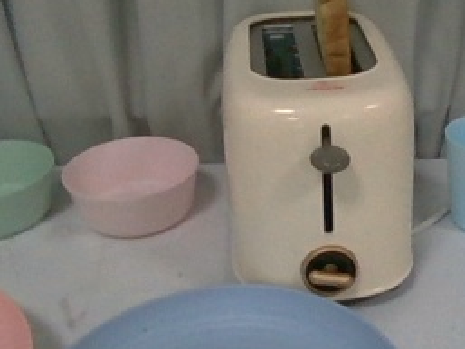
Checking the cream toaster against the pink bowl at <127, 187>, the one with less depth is the cream toaster.
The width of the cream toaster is 13 centimetres.
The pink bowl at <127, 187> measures 12 centimetres across.
